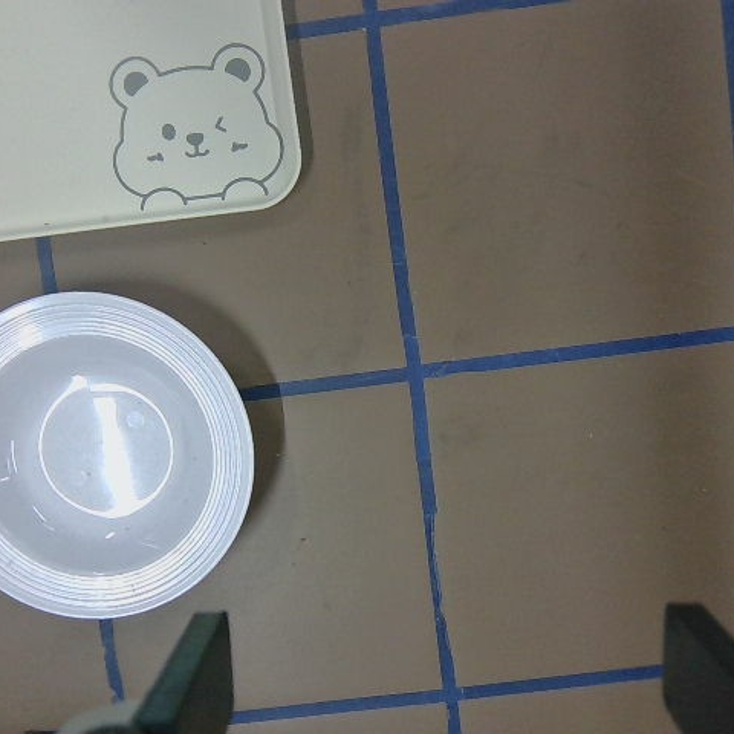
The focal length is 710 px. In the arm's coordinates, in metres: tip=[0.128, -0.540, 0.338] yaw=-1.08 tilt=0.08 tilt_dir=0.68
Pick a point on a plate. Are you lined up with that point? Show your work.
Plate: pixel (89, 451)
Going straight down, the gripper lands at: (416, 431)
Error right in the picture ≈ -0.229 m
Error up in the picture ≈ -0.010 m
Picture right, in the arm's axes = (cos(yaw), sin(yaw)) = (cos(-1.08), sin(-1.08)) = (0.471, -0.882)
Picture up, in the arm's axes = (-sin(yaw), cos(yaw)) = (0.882, 0.471)
Move = error right · picture right + error up · picture up = -0.229 · (0.471, -0.882) + (-0.010) · (0.882, 0.471) = (-0.117, 0.197) m
Goal = tip + move = (0.128, -0.540) + (-0.117, 0.197) = (0.011, -0.343) m
Length of the move = √((-0.117)² + 0.197²) = 0.229 m
Lined up (within 0.02 m)? 0.229 ≥ 0.02, so no
